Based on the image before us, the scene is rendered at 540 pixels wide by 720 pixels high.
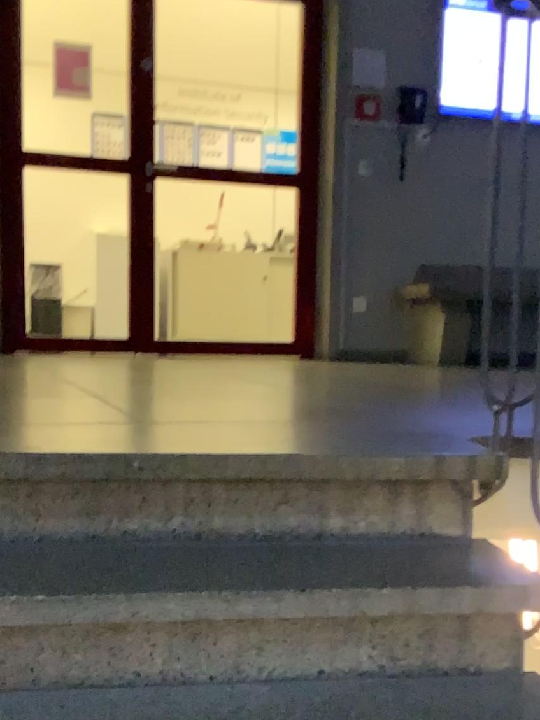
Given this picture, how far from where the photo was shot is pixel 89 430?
207 centimetres

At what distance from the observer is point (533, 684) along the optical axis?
5.24 feet

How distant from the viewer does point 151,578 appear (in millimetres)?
1621

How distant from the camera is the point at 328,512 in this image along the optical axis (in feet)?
6.20

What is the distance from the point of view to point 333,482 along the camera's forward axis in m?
1.90

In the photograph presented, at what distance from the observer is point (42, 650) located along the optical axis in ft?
5.16

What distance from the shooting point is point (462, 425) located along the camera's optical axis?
2.23m

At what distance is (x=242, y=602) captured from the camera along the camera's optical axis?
1575mm

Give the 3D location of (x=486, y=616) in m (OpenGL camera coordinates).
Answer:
(0.36, -0.43, -1.63)

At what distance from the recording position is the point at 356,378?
335cm

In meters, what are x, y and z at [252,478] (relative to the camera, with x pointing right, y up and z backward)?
(-0.03, -0.22, -1.88)
